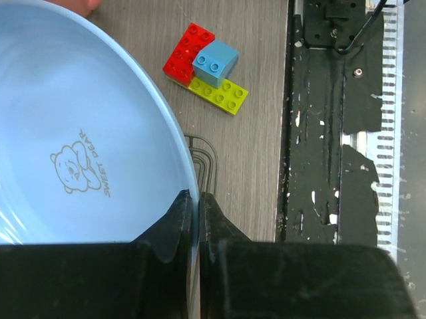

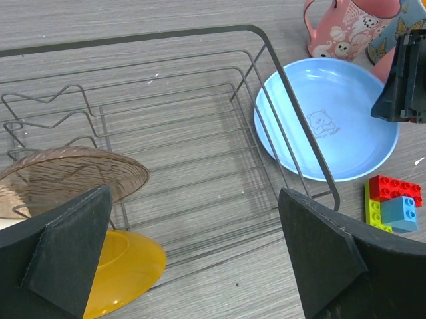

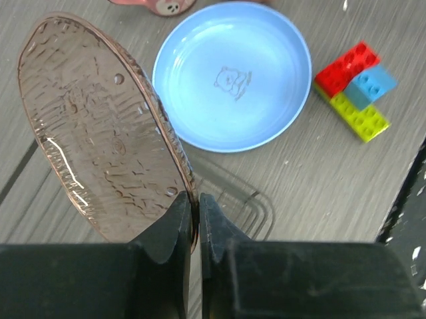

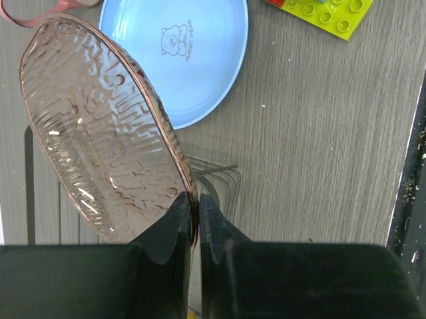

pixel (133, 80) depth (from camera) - 131 millimetres
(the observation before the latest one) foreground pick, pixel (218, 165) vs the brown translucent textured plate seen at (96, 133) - The brown translucent textured plate seen at (96, 133)
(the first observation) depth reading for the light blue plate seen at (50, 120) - 177 millimetres
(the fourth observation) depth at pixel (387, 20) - 237 millimetres
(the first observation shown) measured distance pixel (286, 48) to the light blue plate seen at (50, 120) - 293 millimetres
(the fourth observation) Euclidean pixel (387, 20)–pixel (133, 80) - 220 millimetres
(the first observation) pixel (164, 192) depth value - 162 millimetres
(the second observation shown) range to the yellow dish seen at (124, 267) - 223 millimetres
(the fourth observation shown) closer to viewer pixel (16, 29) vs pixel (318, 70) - Pixel (318, 70)
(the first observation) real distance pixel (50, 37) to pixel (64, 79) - 22 millimetres
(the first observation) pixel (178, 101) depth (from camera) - 356 millimetres
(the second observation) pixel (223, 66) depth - 464 millimetres
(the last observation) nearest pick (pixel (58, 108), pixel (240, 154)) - Pixel (58, 108)
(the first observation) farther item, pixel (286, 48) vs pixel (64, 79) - Pixel (286, 48)
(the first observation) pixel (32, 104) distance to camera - 176 millimetres
